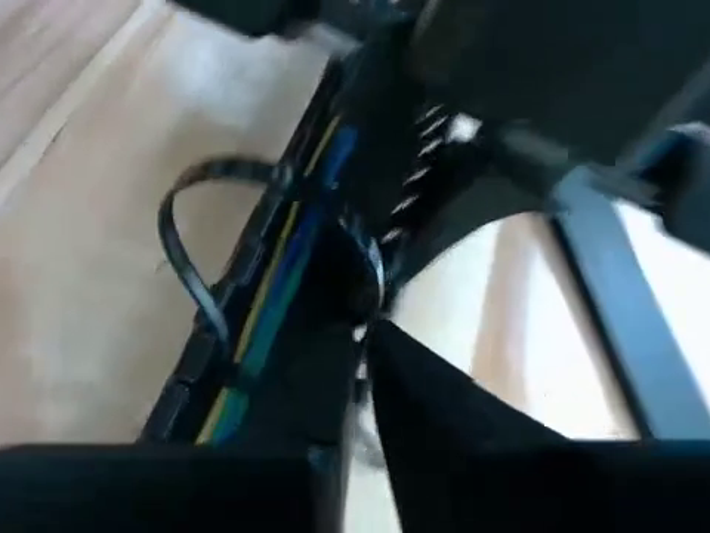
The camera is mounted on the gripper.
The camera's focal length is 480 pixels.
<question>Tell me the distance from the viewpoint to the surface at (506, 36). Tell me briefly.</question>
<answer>The estimated depth of the surface at (506, 36) from the camera is 8.5 centimeters.</answer>
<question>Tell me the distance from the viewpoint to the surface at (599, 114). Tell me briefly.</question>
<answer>The estimated depth of the surface at (599, 114) from the camera is 8.9 centimeters.</answer>
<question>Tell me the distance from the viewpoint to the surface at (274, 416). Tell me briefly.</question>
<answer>The estimated depth of the surface at (274, 416) from the camera is 6.3 centimeters.</answer>
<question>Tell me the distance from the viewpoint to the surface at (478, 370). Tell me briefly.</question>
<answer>The estimated depth of the surface at (478, 370) from the camera is 20.5 centimeters.</answer>
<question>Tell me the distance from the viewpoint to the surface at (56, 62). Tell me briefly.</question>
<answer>The estimated depth of the surface at (56, 62) from the camera is 16.3 centimeters.</answer>
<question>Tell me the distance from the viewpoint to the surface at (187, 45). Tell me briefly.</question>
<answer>The estimated depth of the surface at (187, 45) from the camera is 18.8 centimeters.</answer>
